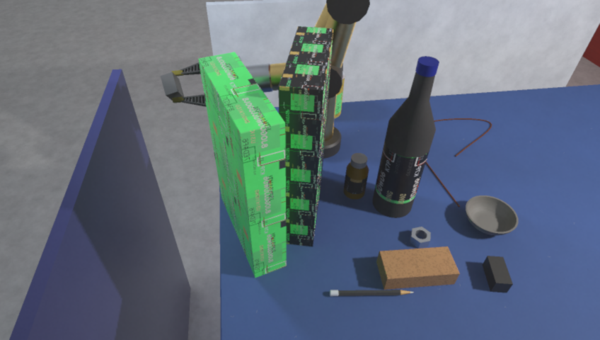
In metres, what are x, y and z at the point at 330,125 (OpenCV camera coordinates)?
(0.063, -0.093, 0.838)

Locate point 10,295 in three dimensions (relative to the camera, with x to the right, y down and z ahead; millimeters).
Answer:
(-1077, 468, 1489)

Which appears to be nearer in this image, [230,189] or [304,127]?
[304,127]

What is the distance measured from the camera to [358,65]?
1211mm

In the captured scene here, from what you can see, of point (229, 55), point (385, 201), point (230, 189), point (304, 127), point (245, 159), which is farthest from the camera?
point (385, 201)

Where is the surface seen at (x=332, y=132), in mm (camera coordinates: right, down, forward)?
(69, -80, 861)

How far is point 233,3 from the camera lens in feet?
3.396

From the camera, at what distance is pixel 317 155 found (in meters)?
0.556

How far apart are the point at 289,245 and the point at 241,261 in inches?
3.45

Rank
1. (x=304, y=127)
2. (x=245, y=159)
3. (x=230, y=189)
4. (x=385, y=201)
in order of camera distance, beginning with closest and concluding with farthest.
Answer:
(x=245, y=159), (x=304, y=127), (x=230, y=189), (x=385, y=201)

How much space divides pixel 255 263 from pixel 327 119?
13.46 inches

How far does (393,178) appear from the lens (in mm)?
689

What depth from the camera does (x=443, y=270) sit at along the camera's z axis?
0.631 meters

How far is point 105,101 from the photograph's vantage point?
802mm

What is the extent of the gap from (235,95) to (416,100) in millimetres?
274

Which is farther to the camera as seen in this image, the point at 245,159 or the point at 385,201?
the point at 385,201

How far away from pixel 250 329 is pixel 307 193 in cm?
21.6

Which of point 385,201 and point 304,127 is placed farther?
point 385,201

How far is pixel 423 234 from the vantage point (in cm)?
71.2

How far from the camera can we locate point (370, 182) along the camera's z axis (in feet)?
2.690

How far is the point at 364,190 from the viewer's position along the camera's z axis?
778 mm

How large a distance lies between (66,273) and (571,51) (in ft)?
4.946

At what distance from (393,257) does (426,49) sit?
79.1 cm
